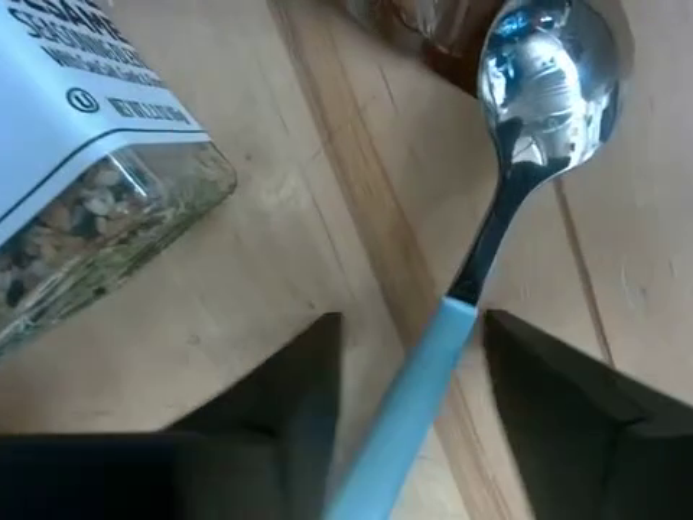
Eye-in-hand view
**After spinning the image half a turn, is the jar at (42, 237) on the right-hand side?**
Yes

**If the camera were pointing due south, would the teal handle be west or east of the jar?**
West

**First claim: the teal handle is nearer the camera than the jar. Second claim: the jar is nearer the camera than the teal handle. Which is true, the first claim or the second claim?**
The second claim

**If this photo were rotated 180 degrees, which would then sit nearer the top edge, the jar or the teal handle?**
The teal handle

